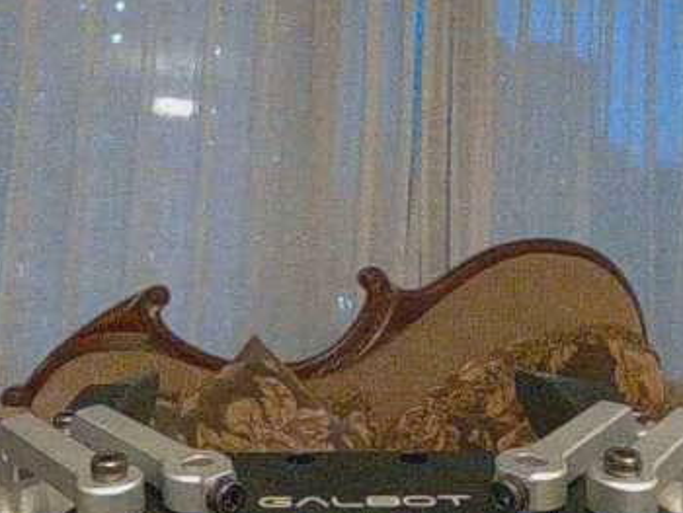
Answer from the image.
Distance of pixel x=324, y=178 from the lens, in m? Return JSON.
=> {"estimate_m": 2.7}
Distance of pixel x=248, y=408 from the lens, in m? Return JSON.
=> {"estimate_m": 1.6}
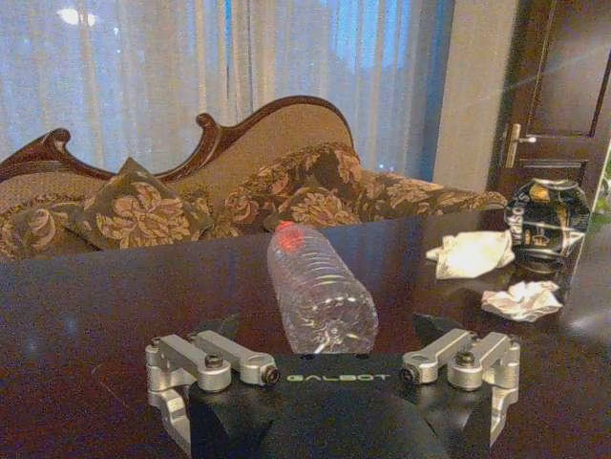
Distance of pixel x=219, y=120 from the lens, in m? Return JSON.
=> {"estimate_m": 2.3}
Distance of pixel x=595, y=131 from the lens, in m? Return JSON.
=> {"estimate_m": 2.3}
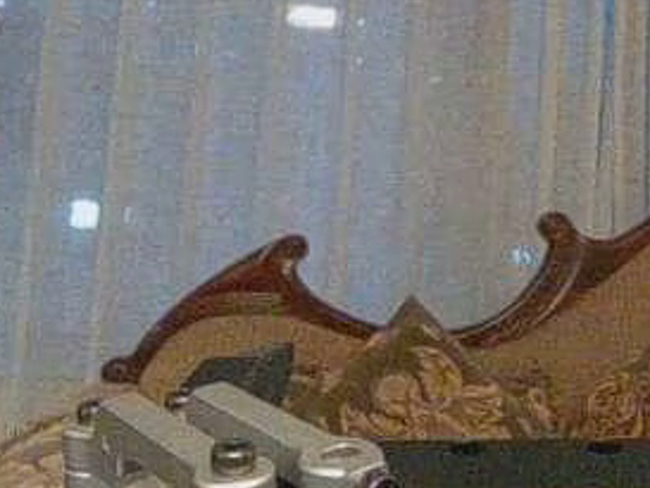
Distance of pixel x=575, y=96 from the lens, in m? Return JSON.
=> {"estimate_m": 2.6}
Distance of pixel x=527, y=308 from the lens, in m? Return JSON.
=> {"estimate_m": 2.0}
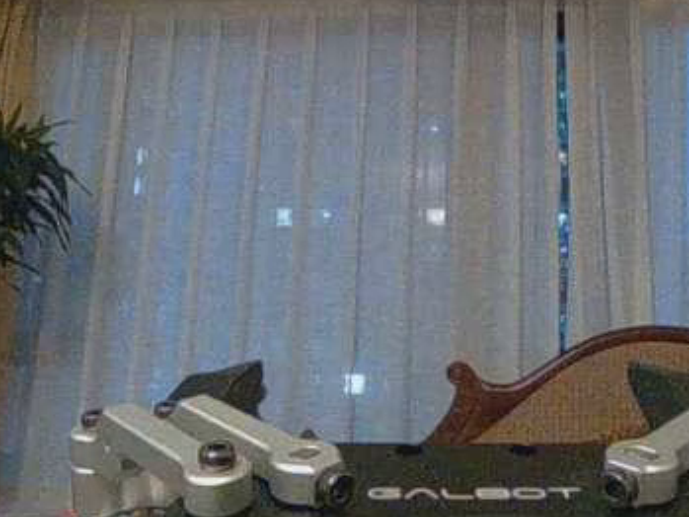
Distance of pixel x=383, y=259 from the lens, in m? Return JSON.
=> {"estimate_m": 2.8}
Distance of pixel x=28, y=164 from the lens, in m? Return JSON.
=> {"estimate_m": 2.3}
